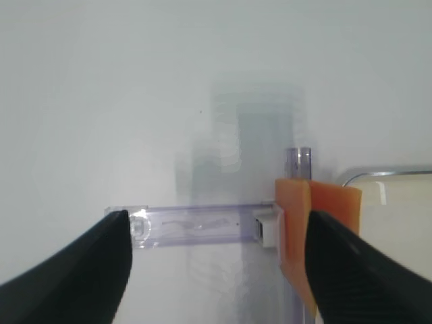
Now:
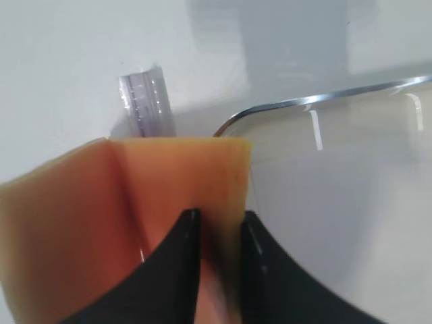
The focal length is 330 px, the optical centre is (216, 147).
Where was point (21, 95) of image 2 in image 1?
[229, 150]
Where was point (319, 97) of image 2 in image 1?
[386, 173]
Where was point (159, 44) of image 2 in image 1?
[307, 134]
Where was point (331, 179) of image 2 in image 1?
[389, 221]
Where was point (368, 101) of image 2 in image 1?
[410, 179]
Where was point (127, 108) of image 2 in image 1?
[284, 165]
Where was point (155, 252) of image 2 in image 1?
on the gripper
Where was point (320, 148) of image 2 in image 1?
[384, 201]
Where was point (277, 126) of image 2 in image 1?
[362, 186]
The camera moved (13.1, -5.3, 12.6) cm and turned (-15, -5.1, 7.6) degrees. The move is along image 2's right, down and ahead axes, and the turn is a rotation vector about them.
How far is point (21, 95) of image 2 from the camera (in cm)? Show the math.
In image 1: (229, 150)
Lens distortion: small
Without the rotation = (229, 150) rotated by (15, 5.1, -7.6) degrees = (254, 58)
Shift in x = 254 - 21 = 233 px
Pixels from centre = 254 - 216 = 38 px
Depth = (focal length · move right - pixels from centre · move ahead) / shift = (330 · 13.1 - 38 · 12.6) / 233 = (4323 - 478.8) / 233 = 3844.2 / 233 = 16.5 cm
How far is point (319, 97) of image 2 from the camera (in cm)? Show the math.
In image 1: (386, 173)
Lens distortion: small
Without the rotation = (386, 173) rotated by (15, 5.1, -7.6) degrees = (426, 58)
Shift in x = 426 - 319 = 107 px
Pixels from centre = 426 - 216 = 210 px
Depth = (focal length · move right - pixels from centre · move ahead) / shift = (330 · 13.1 - 210 · 12.6) / 107 = (4323 - 2646) / 107 = 1677 / 107 = 15.7 cm
